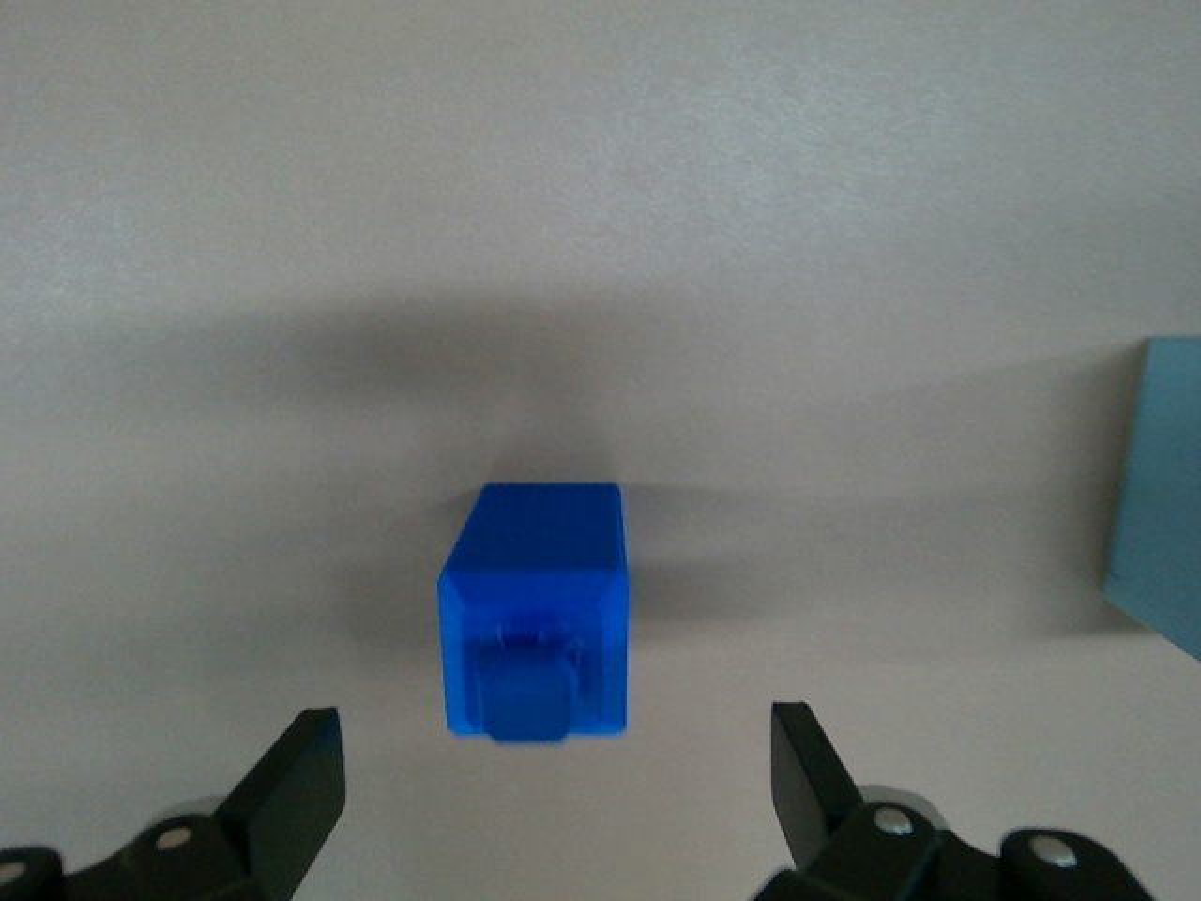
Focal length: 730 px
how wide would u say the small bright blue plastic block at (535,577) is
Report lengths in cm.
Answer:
about 4.6 cm
